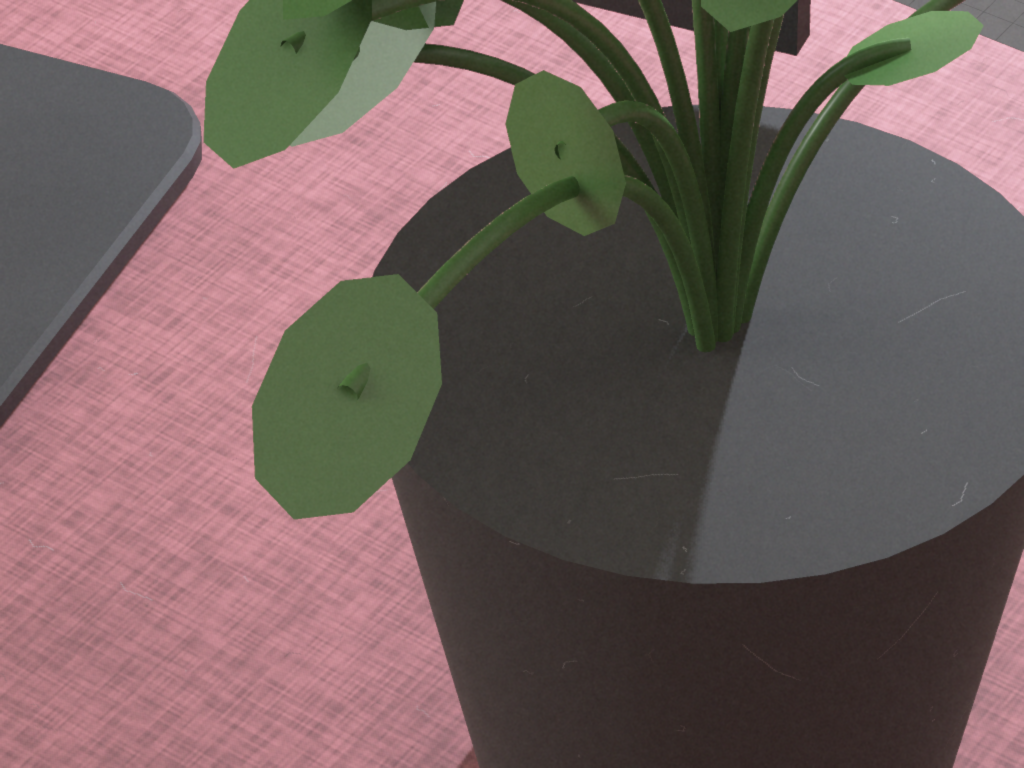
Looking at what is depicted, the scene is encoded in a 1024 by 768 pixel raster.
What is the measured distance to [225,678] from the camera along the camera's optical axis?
954 millimetres

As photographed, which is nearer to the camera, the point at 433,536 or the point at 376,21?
the point at 376,21

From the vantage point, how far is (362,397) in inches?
26.37

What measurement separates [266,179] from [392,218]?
3.8 cm

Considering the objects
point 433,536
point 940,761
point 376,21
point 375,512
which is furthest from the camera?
point 375,512

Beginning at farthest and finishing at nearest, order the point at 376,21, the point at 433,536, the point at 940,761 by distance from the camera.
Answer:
1. the point at 940,761
2. the point at 433,536
3. the point at 376,21

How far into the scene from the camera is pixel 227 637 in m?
0.964

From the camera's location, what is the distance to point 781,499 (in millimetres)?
801

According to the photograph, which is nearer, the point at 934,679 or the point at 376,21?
the point at 376,21

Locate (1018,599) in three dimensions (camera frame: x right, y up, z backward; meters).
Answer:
(0.120, -0.051, -0.966)

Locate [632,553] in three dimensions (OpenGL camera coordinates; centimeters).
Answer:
(2.3, -3.3, -79.1)

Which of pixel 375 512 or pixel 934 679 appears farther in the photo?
pixel 375 512

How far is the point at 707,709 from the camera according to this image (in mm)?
819

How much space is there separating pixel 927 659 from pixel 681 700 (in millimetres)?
53

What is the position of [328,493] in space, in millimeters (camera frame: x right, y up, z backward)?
(-30, -18, -661)

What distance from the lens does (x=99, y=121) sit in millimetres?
1094

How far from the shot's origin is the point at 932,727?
0.857 m

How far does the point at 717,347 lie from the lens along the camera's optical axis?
32.86 inches

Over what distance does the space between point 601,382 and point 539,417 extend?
1.6 centimetres

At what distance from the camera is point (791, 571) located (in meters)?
0.786

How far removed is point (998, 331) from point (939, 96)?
0.281 m

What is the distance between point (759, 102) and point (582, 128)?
0.068m

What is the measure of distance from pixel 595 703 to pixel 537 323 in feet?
0.261
